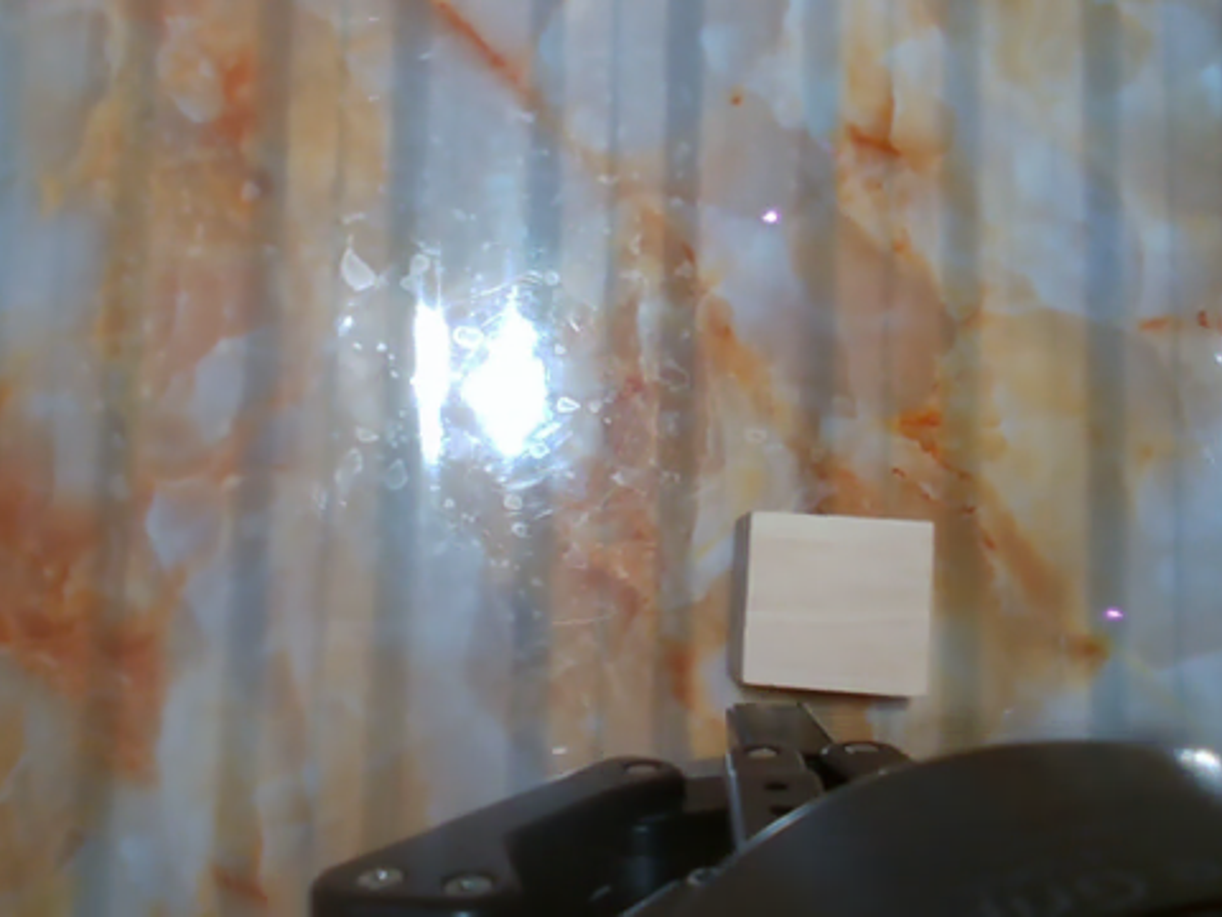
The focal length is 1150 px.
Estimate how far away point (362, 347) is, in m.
0.38
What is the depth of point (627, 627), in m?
0.37
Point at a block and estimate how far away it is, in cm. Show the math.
Location: (831, 574)
Opposite edges: (735, 598), (931, 610)
Apparent size = √((931 - 735)² + (610 - 598)²) = 196 px
True size ≈ 5.4 cm
Depth = focal length · true size / apparent size = 1150 · 5.4 / 196 = 31.7 cm
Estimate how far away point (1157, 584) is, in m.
0.36
